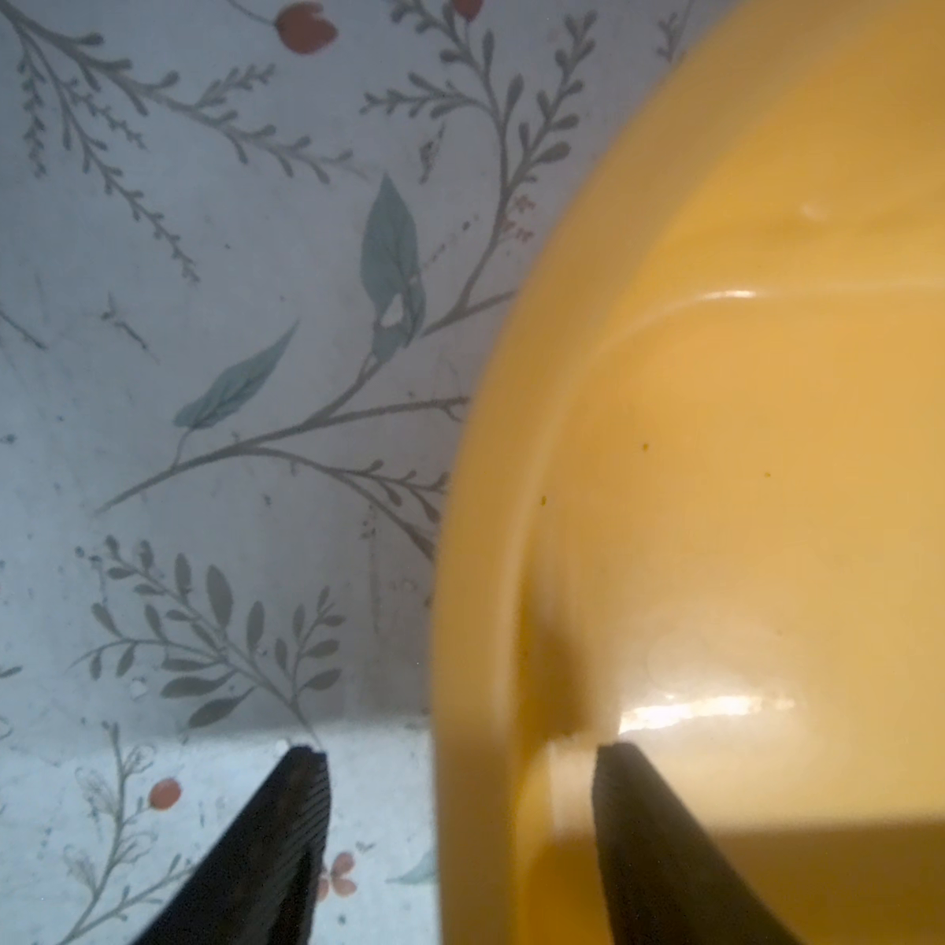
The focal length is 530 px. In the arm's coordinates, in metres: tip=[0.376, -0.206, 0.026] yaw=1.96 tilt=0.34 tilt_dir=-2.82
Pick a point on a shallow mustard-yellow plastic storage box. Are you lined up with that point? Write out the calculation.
Shallow mustard-yellow plastic storage box: pixel (825, 546)
Spot straight below the gripper: (454, 771)
Error right in the image ≈ 0.070 m
Error up in the image ≈ 0.036 m
Image right, in the arm's axes = (cos(yaw), sin(yaw)) = (cos(1.96), sin(1.96)) = (-0.379, 0.925)
Image up, in the arm's axes = (-sin(yaw), cos(yaw)) = (-0.925, -0.379)
Move = error right * image right + error up * image up = 0.070 * (-0.379, 0.925) + 0.036 * (-0.925, -0.379) = (-0.060, 0.051) m
Goal = tip + move = (0.376, -0.206) + (-0.060, 0.051) = (0.316, -0.155) m
Distance to move = sqrt((-0.060)^2 + 0.051^2) = 0.079 m
Lined up (within 0.02 m)? 0.079 >= 0.02, so no
